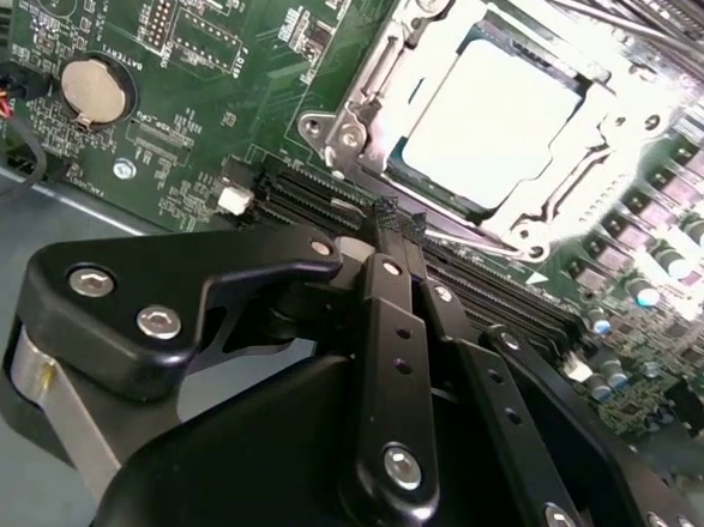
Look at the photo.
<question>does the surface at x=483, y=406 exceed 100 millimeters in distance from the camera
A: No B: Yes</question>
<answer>A</answer>
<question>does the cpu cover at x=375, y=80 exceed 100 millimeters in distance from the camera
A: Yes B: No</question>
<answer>A</answer>
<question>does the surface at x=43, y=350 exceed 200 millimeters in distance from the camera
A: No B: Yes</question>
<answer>A</answer>
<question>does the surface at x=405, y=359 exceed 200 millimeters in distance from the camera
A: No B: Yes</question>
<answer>A</answer>
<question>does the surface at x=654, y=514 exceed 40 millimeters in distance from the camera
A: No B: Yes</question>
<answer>B</answer>
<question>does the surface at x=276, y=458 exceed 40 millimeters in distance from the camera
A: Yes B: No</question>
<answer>A</answer>
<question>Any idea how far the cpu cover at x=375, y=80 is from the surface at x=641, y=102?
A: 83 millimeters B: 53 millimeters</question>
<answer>A</answer>
